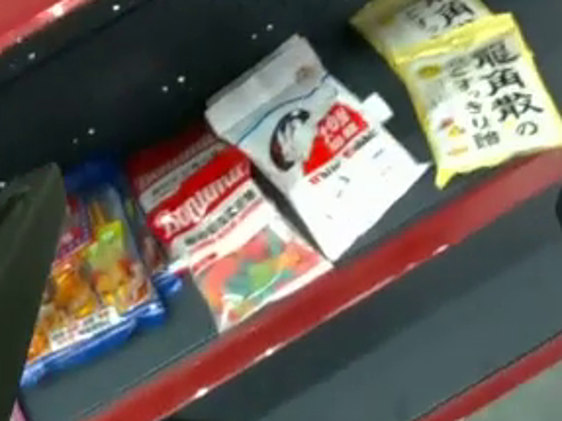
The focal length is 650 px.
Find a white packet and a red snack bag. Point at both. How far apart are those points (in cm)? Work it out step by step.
White packet: at (339, 167), depth ≈ 65.5 cm
Red snack bag: at (222, 230), depth ≈ 65.4 cm
Gap across the image ≈ 13.5 cm
Depth gap = 65.5 - 65.4 = 0.1 cm
Total distance = √(gap across the image² + depth gap²) = √(13.5² + 0.1²) = 13.5 cm
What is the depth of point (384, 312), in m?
1.014
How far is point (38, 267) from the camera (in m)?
0.108
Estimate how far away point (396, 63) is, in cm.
72.6
